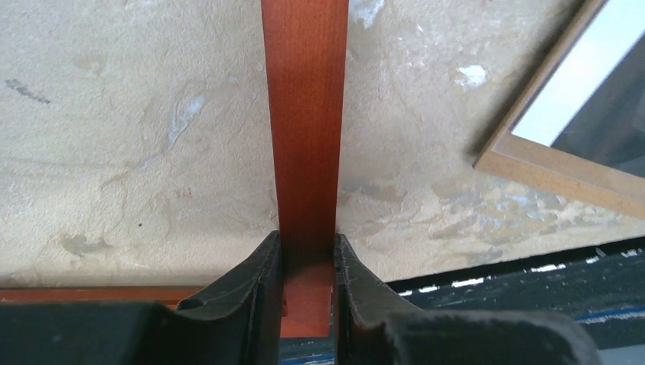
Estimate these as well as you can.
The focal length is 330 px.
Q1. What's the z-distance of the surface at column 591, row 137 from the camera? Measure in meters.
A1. 0.115 m

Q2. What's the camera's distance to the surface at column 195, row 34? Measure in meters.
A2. 0.099 m

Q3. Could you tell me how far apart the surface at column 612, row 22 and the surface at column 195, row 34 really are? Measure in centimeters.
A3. 12.3 cm

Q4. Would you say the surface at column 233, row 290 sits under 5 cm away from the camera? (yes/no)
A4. no

